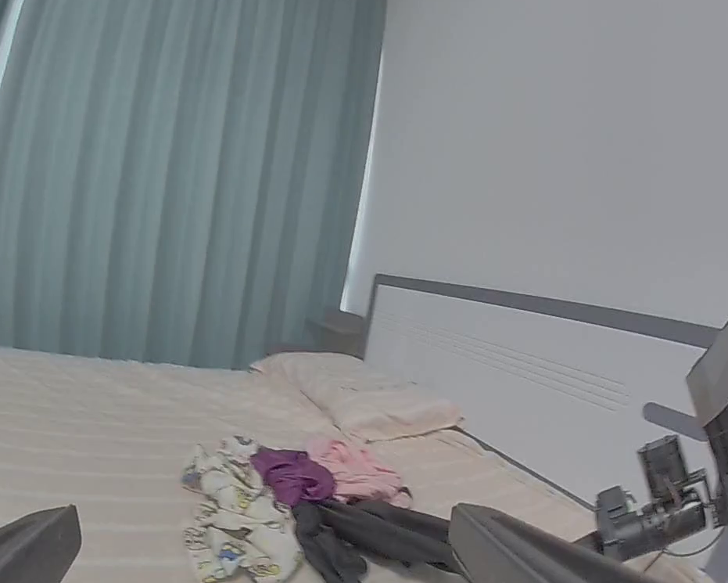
The distance from the camera to pixel 160,141 is 154 cm.
The 3D distance between pixel 239,114 and pixel 222,310 comes to 91 cm.
The estimated depth of pixel 222,310 from the camera is 176 cm.
